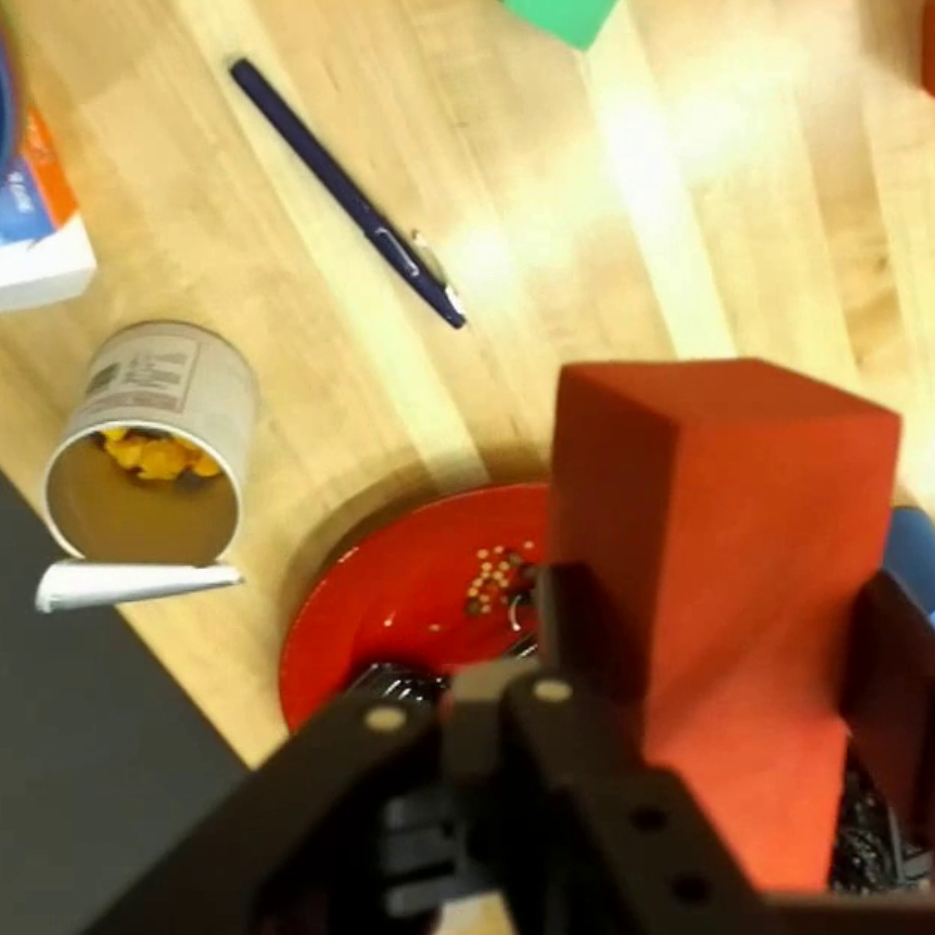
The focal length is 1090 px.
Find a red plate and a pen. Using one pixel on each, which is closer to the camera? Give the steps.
Red plate: pixel (390, 588), depth ≈ 55.9 cm
Pen: pixel (341, 185), depth ≈ 44.4 cm
Comparison: 44.4 < 55.9
Closer to the camera: pen
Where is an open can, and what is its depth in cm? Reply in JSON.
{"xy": [185, 386], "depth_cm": 43.6}
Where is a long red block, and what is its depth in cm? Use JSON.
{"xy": [749, 493], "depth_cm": 14.5}
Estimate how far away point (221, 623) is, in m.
0.58
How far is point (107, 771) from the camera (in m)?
2.01
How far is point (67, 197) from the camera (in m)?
0.43
